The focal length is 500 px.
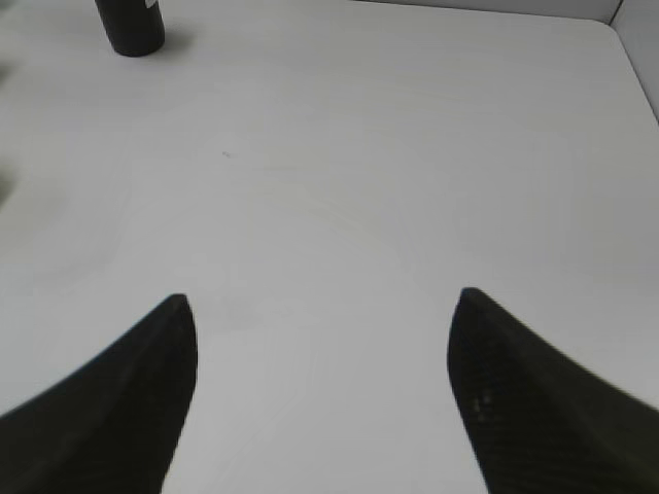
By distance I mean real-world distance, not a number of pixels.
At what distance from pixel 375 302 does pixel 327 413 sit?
0.279 feet

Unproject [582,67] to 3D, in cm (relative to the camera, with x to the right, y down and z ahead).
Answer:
(26.4, -17.0, 53.8)

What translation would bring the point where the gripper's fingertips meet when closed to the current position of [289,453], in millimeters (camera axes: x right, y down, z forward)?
(-24, 108, 179)

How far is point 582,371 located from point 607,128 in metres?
0.465

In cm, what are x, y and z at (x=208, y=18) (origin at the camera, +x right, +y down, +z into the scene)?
(-14.1, -24.1, 58.2)

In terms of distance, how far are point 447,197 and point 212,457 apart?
10.36 inches

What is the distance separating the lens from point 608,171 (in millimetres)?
445

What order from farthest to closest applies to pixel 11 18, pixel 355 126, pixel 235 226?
pixel 11 18 > pixel 355 126 > pixel 235 226

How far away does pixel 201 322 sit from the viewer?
35.0cm

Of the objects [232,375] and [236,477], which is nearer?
[236,477]

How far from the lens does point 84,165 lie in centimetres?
43.9

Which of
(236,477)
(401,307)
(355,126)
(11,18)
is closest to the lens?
(236,477)

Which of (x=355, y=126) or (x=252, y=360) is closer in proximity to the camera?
(x=252, y=360)

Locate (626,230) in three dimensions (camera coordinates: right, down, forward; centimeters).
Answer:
(23.4, 0.1, 40.5)

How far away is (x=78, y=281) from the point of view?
369 millimetres

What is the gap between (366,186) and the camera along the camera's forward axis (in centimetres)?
42.9

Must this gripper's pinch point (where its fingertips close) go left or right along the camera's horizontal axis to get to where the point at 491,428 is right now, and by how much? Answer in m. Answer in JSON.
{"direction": "right", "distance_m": 0.032}

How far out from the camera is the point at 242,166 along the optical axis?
1.449 feet

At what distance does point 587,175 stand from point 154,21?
44.0cm

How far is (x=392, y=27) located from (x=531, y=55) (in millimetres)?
155

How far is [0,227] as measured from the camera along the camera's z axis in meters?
0.397

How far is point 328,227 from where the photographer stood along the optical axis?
402 mm

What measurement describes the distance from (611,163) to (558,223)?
95 millimetres

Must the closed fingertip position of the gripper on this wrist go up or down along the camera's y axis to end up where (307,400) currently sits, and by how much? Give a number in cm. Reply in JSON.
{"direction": "down", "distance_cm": 8.3}

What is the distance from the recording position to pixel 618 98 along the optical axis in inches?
19.93

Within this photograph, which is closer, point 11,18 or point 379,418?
point 379,418

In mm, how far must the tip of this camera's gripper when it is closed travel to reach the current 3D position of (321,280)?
252
